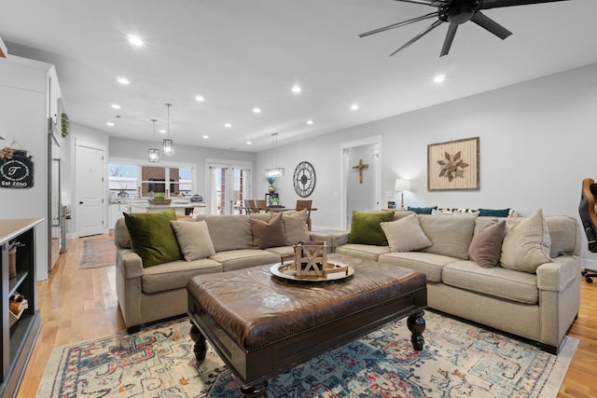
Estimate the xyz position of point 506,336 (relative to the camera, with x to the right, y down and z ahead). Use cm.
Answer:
(156, 104, 211)

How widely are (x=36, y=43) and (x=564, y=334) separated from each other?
580 centimetres

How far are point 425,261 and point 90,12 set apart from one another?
3.89 meters

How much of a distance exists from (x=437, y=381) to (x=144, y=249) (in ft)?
7.69

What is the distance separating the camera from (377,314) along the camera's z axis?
1655mm

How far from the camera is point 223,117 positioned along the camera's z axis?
6.18 m

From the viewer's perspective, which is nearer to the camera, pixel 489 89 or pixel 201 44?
pixel 201 44

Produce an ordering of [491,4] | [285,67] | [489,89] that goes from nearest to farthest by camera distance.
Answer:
[491,4], [285,67], [489,89]

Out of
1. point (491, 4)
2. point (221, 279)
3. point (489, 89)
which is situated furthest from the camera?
point (489, 89)

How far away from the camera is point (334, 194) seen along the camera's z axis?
7.51 m

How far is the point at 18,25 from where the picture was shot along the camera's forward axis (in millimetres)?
2893

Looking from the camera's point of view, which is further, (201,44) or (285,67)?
(285,67)

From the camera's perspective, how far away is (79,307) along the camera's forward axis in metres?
2.68

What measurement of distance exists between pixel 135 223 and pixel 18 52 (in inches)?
116

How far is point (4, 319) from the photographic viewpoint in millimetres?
1364

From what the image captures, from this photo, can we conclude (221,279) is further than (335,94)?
No

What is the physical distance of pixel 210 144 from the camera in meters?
9.20

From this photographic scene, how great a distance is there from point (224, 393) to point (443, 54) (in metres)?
3.35

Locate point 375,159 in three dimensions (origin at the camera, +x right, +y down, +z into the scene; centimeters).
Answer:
(197, -100, 720)

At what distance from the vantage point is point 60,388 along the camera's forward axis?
1.54m

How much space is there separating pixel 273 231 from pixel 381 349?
5.66 ft

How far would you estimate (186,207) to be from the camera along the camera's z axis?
16.4 ft

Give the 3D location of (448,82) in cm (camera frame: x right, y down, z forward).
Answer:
(228, -177, 428)
